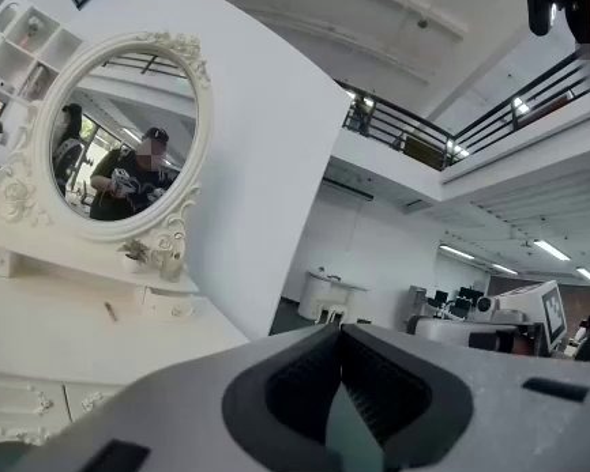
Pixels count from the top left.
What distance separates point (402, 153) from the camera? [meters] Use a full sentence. The distance from the camera to point (402, 153) is 2.77 m.
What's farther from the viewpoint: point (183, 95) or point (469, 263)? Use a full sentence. For point (183, 95) versus point (469, 263), the deeper object is point (469, 263).
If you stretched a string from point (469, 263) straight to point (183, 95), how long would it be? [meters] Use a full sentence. The distance of point (469, 263) from point (183, 95) is about 6.27 m.
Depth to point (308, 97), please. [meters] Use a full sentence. In this image, the depth of point (308, 97) is roughly 1.03 m.
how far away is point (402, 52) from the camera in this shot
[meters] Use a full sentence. From where the picture was taken, point (402, 52) is about 2.94 m away.
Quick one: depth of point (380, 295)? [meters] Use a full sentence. From the lens, point (380, 295) is about 3.62 m away.
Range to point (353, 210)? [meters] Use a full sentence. Point (353, 210) has a depth from the camera of 3.74 m.
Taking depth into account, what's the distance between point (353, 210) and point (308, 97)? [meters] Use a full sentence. distance from point (353, 210) to point (308, 97) is roughly 2.92 m
